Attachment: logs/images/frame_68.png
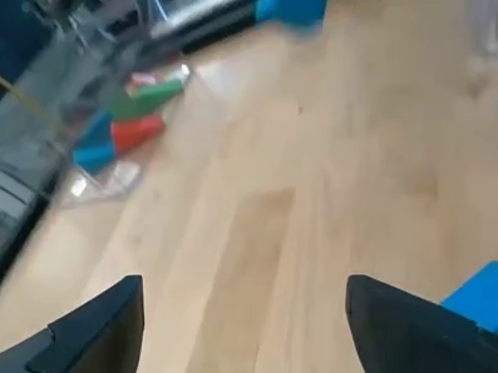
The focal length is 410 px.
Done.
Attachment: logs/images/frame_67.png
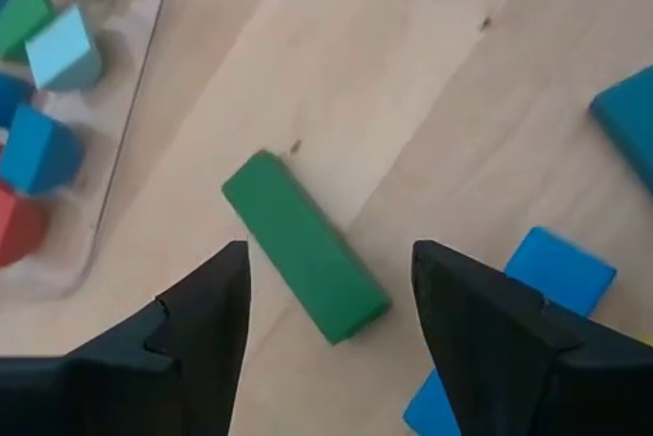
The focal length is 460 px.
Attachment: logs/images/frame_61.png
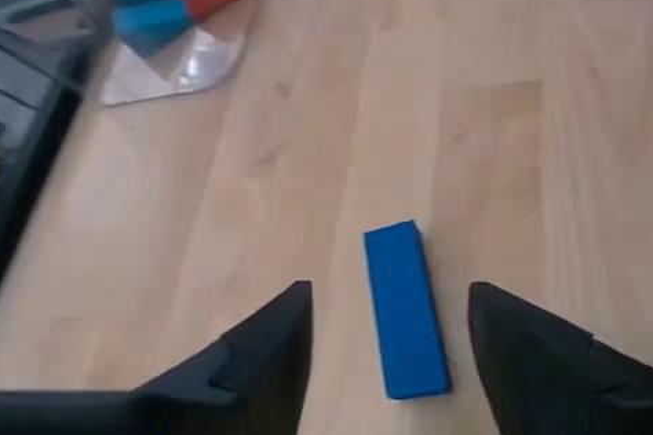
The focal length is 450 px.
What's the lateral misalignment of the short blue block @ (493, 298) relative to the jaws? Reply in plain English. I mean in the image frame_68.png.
Compared with the fingertips, the short blue block @ (493, 298) sits off to the side by 4.5 inches to the right.

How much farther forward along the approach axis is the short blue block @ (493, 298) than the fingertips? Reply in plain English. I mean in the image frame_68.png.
The axial distance from the jaws to the short blue block @ (493, 298) is 2.3 inches.

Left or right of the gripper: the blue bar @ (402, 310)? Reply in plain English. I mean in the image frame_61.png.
Relative to the end effector, the blue bar @ (402, 310) falls on the right.

